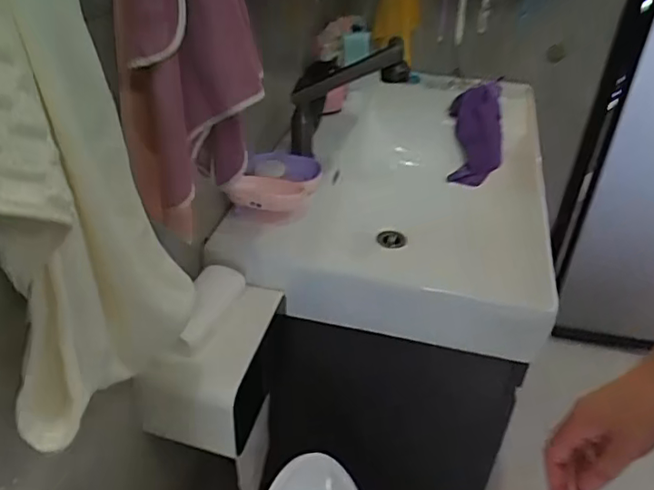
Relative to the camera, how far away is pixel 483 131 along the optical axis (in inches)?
54.53

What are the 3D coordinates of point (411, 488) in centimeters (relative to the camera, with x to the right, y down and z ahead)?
(16.0, 46.7, 111.9)

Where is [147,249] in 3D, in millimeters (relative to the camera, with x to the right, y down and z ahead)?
(-163, 5, 522)

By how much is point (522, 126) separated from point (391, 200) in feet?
1.28

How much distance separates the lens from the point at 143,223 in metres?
0.51

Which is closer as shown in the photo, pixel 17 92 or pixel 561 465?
pixel 17 92

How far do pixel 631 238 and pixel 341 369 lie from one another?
1103mm

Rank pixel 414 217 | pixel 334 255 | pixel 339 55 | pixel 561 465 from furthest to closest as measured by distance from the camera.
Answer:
pixel 339 55
pixel 414 217
pixel 334 255
pixel 561 465

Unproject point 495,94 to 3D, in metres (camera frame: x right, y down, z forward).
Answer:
(0.410, -0.367, 1.437)

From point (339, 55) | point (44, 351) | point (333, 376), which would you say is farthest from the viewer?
point (339, 55)

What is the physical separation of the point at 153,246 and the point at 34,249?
0.15m

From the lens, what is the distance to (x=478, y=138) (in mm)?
1373

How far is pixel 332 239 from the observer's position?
1193 millimetres

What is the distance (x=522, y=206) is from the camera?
148.7 centimetres

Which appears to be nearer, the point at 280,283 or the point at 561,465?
the point at 561,465

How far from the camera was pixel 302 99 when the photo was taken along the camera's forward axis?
1.03 metres

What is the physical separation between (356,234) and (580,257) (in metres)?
0.79

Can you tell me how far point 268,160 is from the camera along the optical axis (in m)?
1.09

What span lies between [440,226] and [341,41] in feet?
1.85

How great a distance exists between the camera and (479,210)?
141.4 centimetres

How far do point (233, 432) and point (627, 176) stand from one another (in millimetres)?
1306

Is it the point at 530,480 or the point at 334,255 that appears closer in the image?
the point at 334,255

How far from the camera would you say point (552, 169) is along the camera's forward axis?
5.072 ft
